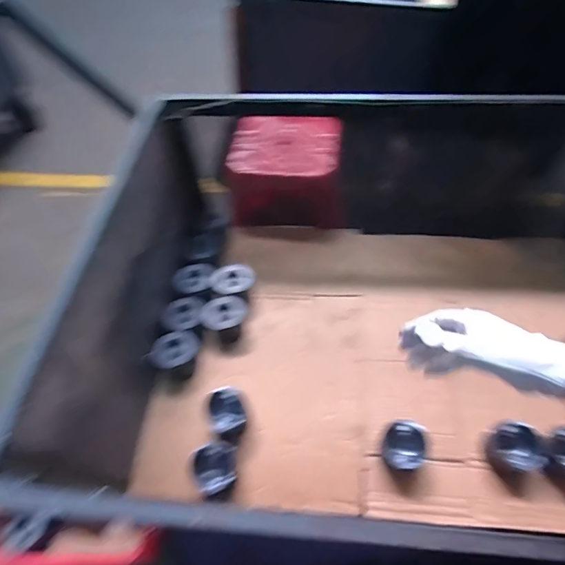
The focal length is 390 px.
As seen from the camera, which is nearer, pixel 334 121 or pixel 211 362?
pixel 211 362

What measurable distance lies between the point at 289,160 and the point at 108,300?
2.178ft

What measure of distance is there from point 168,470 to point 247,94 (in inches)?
33.16

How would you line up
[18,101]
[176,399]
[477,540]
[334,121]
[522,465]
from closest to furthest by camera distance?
[477,540], [522,465], [176,399], [334,121], [18,101]

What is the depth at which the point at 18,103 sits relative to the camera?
184.4 cm

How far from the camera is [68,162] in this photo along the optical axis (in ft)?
6.910

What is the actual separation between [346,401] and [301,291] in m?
0.331

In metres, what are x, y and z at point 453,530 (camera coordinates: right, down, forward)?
(0.170, 0.246, 0.392)

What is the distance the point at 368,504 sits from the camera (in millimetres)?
731

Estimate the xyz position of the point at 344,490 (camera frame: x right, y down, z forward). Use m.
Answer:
(0.119, 0.395, 0.750)

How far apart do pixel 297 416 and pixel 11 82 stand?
1.963 metres

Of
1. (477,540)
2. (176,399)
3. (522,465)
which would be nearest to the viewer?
(477,540)

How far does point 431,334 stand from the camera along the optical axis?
0.424 meters

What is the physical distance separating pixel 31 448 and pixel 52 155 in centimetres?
196.0

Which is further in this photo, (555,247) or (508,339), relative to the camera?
(555,247)

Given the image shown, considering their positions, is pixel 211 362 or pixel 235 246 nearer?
pixel 211 362

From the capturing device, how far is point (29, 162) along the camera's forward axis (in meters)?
2.003

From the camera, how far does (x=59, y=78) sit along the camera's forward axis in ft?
6.164

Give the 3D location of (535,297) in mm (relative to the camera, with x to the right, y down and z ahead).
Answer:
(572, 33, 890)

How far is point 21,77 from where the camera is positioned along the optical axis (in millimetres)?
1792

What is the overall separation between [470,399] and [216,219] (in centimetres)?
75.6

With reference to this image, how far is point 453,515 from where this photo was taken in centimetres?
70.8

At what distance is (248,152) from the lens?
3.715ft
